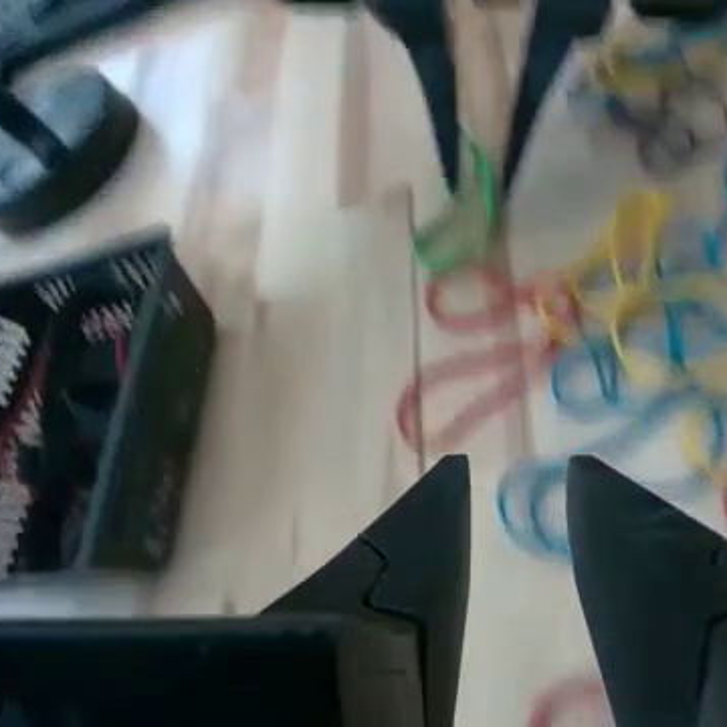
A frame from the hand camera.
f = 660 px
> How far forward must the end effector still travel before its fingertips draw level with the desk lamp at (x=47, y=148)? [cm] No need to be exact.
34 cm.
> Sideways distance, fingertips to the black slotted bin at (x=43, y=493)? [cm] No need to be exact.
19 cm to the left.
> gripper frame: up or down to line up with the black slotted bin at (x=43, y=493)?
Down.
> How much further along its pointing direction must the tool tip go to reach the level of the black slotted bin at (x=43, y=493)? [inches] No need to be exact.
6 in.
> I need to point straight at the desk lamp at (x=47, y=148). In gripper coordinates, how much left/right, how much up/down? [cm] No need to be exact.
28 cm to the left, 5 cm up.
